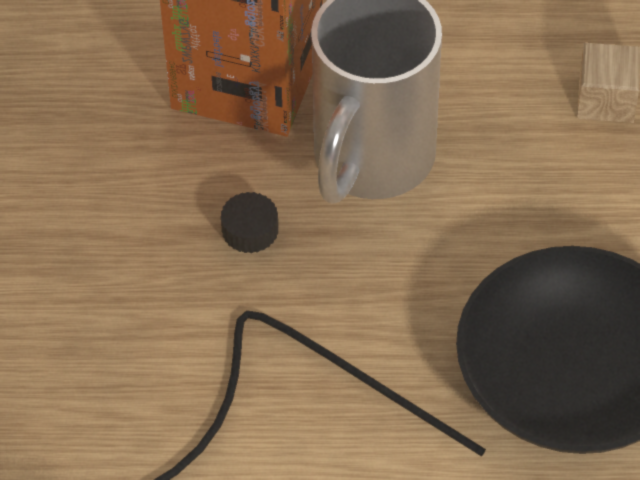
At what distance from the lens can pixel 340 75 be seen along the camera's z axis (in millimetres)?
1196

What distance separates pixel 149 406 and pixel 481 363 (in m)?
0.174

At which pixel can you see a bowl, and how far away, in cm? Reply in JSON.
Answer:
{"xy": [557, 348], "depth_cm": 121.4}

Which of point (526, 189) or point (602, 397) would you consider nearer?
point (602, 397)

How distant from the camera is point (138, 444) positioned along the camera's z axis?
46.79 inches

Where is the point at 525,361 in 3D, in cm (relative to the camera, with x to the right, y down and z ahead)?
(10.8, 6.4, 121.0)

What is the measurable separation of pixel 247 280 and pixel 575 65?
0.237m

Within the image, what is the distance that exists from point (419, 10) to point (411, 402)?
0.685 feet

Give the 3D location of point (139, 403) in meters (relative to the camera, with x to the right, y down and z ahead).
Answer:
(-0.094, 0.085, 1.203)

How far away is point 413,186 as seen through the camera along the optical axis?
1.278 metres

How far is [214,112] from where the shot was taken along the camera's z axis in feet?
4.273

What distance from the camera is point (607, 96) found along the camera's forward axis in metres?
1.285

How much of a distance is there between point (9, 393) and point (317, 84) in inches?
9.03

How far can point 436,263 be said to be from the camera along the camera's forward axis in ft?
4.104

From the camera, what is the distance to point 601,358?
1.210 meters

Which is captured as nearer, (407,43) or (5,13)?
(407,43)

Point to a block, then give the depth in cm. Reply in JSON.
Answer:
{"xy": [609, 82], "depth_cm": 128.0}

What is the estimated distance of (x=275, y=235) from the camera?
1.258 metres

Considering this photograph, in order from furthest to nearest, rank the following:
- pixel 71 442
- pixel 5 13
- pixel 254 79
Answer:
pixel 5 13, pixel 254 79, pixel 71 442
